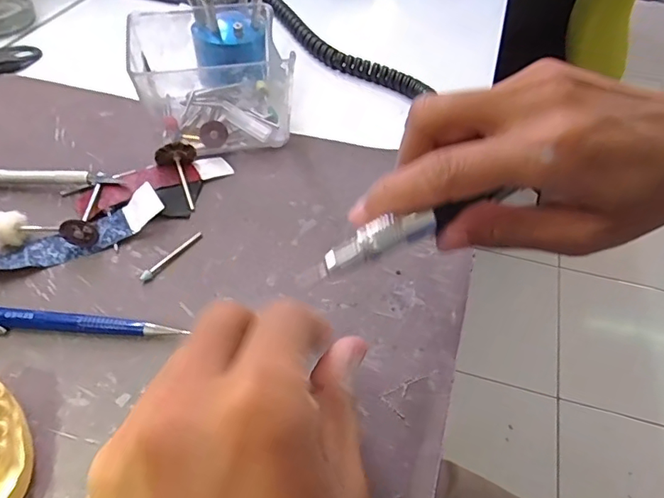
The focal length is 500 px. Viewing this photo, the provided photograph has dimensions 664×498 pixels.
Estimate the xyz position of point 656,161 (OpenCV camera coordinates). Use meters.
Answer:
(0.125, -0.034, 0.191)

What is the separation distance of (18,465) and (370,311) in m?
0.156

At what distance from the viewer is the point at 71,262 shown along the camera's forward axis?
264 mm

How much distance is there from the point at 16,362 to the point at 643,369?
5.107 feet

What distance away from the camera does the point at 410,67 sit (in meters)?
0.668

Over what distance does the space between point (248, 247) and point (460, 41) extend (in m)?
0.478

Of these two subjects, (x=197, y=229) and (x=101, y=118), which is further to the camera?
(x=101, y=118)

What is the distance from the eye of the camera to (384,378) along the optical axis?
0.737 ft

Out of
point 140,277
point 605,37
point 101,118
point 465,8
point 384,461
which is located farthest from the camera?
point 605,37

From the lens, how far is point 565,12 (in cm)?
123.7

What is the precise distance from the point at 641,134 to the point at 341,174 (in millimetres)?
174

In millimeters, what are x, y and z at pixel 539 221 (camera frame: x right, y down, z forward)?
(86, -11, 206)

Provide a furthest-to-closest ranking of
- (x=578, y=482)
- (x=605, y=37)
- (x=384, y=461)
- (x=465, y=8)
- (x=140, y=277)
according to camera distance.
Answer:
(x=605, y=37), (x=578, y=482), (x=465, y=8), (x=140, y=277), (x=384, y=461)

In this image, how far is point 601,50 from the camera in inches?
52.70

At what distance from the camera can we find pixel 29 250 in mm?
265

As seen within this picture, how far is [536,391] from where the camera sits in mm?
1081

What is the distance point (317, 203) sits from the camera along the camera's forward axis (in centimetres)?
30.3

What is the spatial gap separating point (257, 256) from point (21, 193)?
0.496 feet

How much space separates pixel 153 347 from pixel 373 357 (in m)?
0.101

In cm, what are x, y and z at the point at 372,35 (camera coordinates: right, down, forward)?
(5.2, -27.4, 65.1)

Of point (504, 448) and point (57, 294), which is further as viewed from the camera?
point (504, 448)

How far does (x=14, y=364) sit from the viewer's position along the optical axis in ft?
0.736

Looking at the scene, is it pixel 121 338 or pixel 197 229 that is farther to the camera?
pixel 197 229
